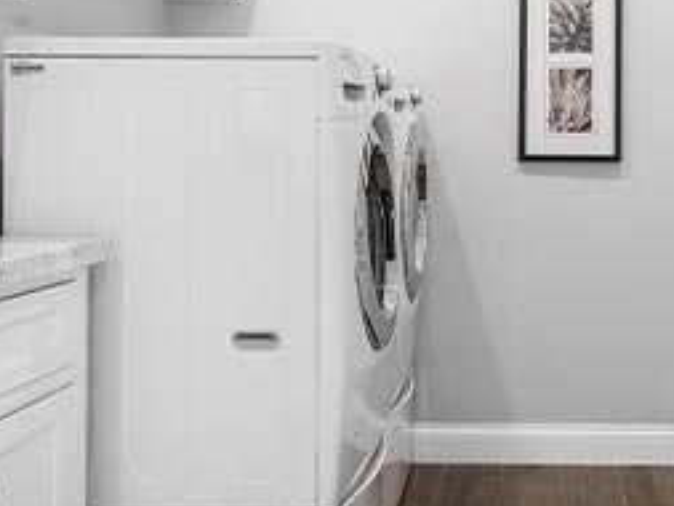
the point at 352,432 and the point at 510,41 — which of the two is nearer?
the point at 352,432

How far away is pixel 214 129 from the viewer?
85.4 inches

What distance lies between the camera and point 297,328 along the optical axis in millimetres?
2184

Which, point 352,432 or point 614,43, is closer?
point 352,432

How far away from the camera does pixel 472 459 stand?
3.78m

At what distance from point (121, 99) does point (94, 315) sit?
426 millimetres

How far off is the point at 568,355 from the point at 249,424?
1.78m

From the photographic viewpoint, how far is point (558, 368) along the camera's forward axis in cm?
372

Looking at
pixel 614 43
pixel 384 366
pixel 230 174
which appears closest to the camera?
pixel 230 174

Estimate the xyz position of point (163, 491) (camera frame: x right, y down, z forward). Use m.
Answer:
(-0.33, 0.46, 2.25)

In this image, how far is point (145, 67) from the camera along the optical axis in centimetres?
218

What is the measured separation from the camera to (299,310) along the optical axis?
218 cm

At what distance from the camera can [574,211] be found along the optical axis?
366 cm

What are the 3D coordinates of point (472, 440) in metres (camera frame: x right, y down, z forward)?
(0.48, 0.66, 3.77)

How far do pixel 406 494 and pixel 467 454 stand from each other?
391mm

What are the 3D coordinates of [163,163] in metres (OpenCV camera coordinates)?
(-0.33, -0.18, 2.19)

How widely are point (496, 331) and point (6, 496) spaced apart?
215 centimetres

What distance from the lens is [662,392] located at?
365cm

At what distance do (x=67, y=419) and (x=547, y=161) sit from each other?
207 cm

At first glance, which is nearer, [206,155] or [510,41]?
[206,155]

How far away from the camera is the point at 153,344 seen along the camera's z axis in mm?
2226

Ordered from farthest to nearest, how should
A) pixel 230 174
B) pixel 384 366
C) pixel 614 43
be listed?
pixel 614 43 → pixel 384 366 → pixel 230 174

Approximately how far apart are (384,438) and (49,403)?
0.99 m
